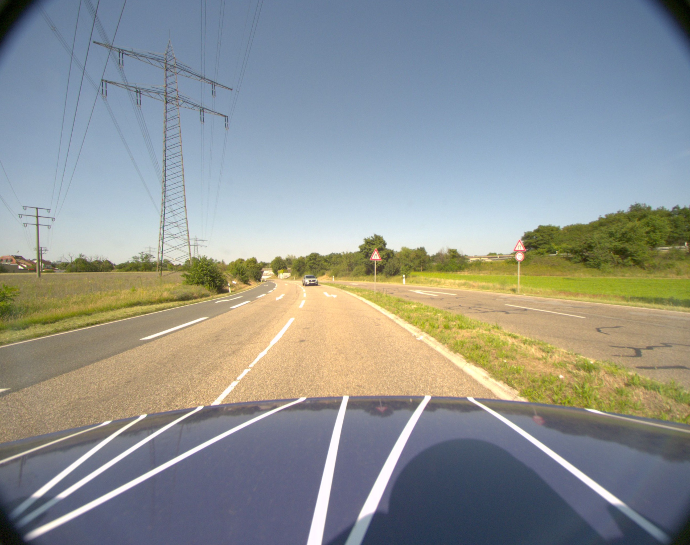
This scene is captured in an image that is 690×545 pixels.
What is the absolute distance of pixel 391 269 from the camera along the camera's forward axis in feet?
136

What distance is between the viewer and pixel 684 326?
6.33 metres

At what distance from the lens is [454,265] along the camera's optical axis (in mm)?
63984

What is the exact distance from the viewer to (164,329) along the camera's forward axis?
811 cm

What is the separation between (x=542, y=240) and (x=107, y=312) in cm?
10130

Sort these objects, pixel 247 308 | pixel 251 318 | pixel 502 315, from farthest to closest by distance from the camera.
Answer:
1. pixel 247 308
2. pixel 251 318
3. pixel 502 315

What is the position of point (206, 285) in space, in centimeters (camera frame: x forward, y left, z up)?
(2549, 1475, -107)

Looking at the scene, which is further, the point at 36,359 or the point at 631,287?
the point at 631,287

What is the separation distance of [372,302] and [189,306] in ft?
36.0

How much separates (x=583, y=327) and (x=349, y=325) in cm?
642

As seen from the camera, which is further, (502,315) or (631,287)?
(631,287)

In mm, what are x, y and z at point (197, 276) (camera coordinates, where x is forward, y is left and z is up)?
(25486, 15660, -83)

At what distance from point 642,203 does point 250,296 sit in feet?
336

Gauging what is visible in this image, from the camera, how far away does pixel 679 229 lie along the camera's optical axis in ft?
174

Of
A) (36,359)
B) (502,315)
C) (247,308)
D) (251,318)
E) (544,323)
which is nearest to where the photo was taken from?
(36,359)

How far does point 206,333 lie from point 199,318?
318 centimetres

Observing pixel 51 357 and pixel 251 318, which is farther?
pixel 251 318

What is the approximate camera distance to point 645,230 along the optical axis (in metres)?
37.3

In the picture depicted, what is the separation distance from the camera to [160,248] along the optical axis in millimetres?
53383

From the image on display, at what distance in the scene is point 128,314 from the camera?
11100 mm

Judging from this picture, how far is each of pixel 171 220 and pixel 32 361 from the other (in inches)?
2290

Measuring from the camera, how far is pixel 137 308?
43.7 ft

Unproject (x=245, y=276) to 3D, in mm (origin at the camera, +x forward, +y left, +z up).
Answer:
(49690, 20708, -344)
